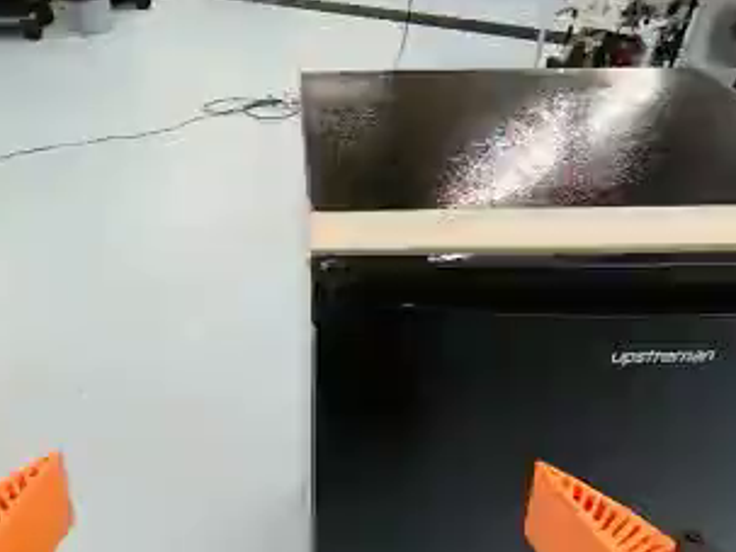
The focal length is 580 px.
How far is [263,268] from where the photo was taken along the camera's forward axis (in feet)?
5.914

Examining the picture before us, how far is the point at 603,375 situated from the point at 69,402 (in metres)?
1.236

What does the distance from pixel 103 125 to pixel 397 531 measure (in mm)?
2696

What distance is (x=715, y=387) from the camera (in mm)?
445

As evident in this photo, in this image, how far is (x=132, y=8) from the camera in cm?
474.1

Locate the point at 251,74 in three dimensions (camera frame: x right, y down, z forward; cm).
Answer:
(-68.4, -114.3, 344.2)

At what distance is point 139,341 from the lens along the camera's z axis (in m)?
1.470

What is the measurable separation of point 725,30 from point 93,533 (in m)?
3.598

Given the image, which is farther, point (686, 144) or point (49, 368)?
point (49, 368)

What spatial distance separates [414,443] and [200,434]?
913mm

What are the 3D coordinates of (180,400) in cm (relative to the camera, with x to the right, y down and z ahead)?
(-44.4, 29.6, 131.3)

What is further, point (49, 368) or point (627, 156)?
point (49, 368)

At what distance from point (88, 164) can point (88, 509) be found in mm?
1702

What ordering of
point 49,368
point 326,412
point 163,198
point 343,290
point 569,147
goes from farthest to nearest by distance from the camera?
point 163,198, point 49,368, point 569,147, point 326,412, point 343,290

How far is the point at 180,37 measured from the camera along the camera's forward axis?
159.98 inches

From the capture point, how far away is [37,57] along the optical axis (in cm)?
355.0

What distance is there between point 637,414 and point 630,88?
0.396 meters

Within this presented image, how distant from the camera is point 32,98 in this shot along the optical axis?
9.683 feet

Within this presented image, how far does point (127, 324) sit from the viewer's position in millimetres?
1525

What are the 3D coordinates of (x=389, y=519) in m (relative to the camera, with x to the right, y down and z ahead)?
(0.019, 0.219, 0.503)

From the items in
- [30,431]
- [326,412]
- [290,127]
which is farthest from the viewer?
[290,127]

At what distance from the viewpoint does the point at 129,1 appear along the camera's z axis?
4.630 metres

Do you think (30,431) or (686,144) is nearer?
(686,144)
